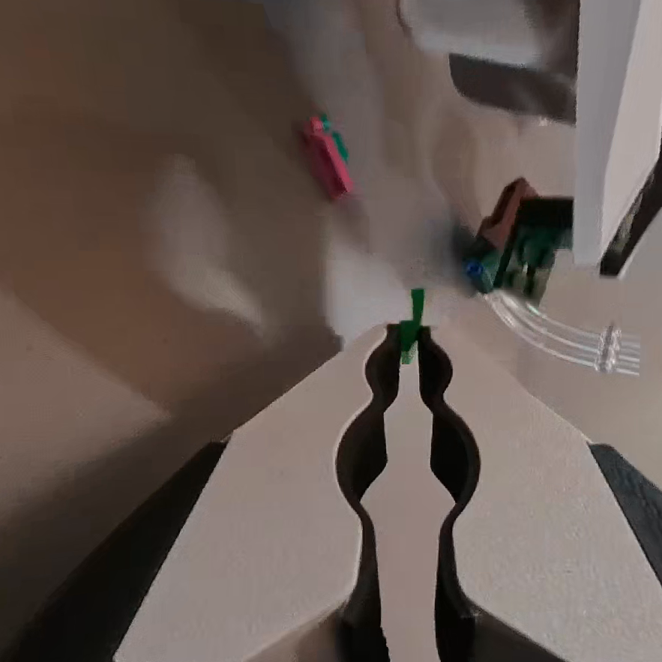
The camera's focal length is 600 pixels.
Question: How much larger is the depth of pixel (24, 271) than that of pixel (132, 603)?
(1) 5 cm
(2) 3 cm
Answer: (1)

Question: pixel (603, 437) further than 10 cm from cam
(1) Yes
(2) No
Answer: (1)

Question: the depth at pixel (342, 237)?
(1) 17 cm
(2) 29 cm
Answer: (1)

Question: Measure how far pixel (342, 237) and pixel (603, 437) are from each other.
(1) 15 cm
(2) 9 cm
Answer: (1)

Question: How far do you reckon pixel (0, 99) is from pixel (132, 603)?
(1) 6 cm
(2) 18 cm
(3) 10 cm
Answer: (3)

